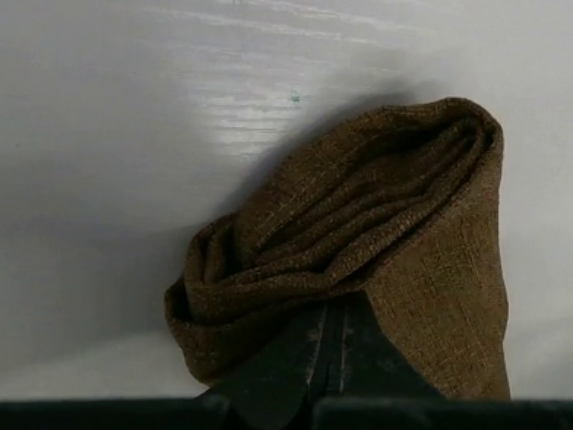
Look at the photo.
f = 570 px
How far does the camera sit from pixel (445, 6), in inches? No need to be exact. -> 5 inches
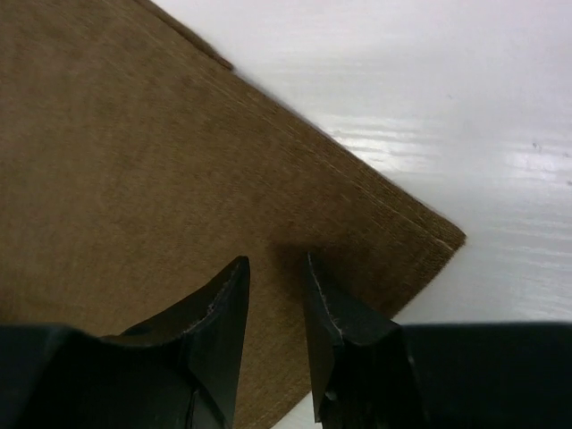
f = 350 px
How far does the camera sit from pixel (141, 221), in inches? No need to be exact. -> 8 inches
